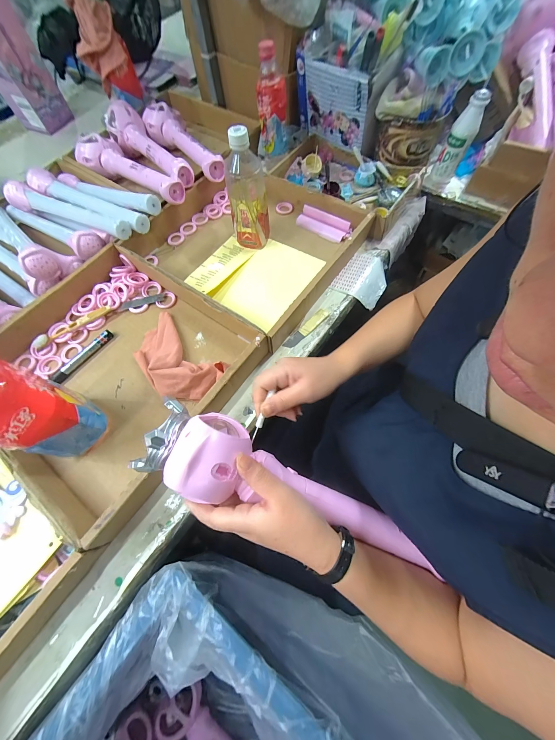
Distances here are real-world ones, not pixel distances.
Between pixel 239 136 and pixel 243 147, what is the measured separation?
15mm

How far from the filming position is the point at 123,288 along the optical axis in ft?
1.604

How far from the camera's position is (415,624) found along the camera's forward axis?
24.0cm

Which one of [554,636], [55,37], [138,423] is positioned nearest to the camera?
[554,636]

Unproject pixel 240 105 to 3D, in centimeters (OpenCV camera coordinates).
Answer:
(-10.9, -77.7, 75.4)

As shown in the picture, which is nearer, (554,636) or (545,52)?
(554,636)

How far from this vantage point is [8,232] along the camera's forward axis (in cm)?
48.7

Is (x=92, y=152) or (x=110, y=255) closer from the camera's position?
(x=110, y=255)

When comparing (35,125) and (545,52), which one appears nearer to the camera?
(545,52)

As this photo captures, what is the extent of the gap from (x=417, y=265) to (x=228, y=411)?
0.807 m

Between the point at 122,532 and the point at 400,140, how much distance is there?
86.7 cm

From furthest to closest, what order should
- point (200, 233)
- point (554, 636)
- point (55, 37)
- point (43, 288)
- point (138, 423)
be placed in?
point (55, 37) > point (200, 233) > point (43, 288) > point (138, 423) > point (554, 636)

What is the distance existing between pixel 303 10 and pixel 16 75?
2.399ft

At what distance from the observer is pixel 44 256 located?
0.429 m

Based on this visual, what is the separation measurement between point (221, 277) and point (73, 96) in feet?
3.190

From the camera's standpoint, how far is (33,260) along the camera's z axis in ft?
1.400

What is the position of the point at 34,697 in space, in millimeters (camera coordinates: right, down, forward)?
(-265, 359, 281)

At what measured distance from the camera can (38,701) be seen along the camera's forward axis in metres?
0.279

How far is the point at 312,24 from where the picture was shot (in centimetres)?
50.8

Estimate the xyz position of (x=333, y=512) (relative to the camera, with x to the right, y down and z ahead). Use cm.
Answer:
(5.9, 14.9, 26.8)

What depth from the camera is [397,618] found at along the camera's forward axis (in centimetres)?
24.0

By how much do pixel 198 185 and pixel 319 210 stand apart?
0.271m

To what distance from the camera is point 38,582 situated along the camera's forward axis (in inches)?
11.62
